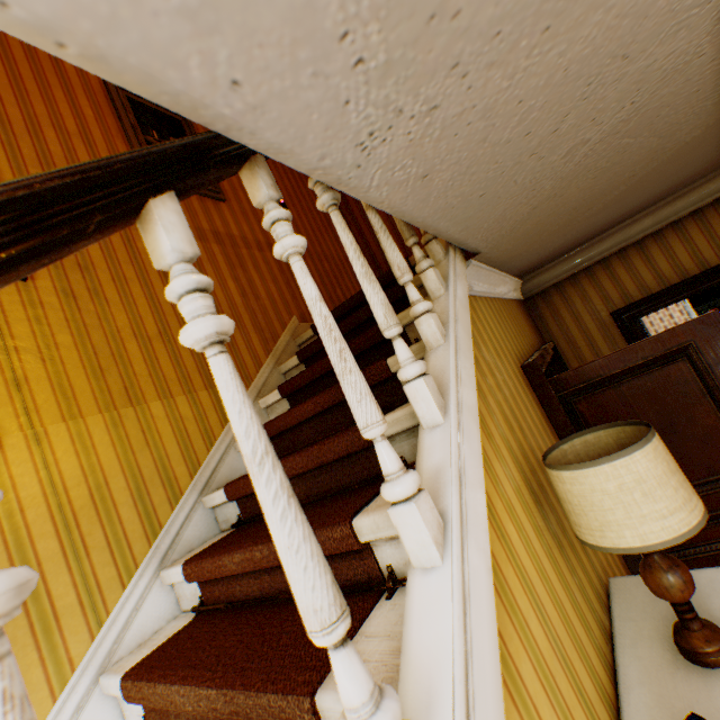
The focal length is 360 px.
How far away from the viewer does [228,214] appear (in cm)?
347

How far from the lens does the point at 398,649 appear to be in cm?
83

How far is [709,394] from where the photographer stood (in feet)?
7.47

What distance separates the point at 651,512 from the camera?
3.75ft

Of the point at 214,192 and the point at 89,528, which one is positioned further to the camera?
the point at 214,192

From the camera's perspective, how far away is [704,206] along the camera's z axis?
3.41 meters

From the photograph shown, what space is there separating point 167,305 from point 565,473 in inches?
100

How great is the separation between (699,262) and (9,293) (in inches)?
212

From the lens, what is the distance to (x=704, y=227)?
3.43 metres

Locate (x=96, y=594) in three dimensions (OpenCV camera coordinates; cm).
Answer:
(-118, 105, 161)

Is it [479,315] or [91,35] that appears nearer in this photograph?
[91,35]

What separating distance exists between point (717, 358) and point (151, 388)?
3.50 m

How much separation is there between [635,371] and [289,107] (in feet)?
8.83

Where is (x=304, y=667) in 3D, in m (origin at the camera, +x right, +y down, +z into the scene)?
(-0.14, 0.77, 0.90)

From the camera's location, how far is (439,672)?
645 mm

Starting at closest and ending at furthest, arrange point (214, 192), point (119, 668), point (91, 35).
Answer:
1. point (91, 35)
2. point (119, 668)
3. point (214, 192)

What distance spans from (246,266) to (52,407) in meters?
1.98

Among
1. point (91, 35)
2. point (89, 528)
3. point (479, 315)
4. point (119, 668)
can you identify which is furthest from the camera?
point (479, 315)

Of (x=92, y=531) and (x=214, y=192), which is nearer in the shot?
(x=92, y=531)

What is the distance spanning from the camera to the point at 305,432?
2123 mm

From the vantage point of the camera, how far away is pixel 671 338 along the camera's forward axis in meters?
2.33

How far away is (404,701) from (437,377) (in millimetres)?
868

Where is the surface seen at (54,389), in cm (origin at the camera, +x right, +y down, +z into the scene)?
(-154, 15, 182)
